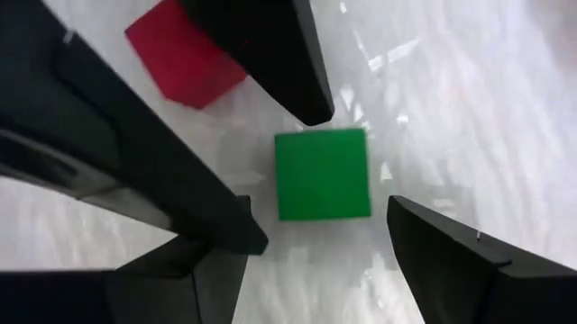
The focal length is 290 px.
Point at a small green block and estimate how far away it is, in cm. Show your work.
Pixel: (322, 174)
Edge pixels: (276, 177), (367, 172)
Size in the image = sqrt((367 - 276)**2 + (177 - 172)**2) = 91 px
Actual size ~ 3.4 cm
Distance = focal length * actual size / size in the image = 290 * 3.4 / 91 = 10.8 cm
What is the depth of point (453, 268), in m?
0.068
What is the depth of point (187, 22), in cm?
10.6
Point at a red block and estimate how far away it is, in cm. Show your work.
Pixel: (185, 58)
Edge pixels: (156, 83), (205, 35)
Size in the image = sqrt((205 - 156)**2 + (83 - 35)**2) = 69 px
Actual size ~ 2.5 cm
Distance = focal length * actual size / size in the image = 290 * 2.5 / 69 = 10.5 cm
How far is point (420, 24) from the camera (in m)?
0.126
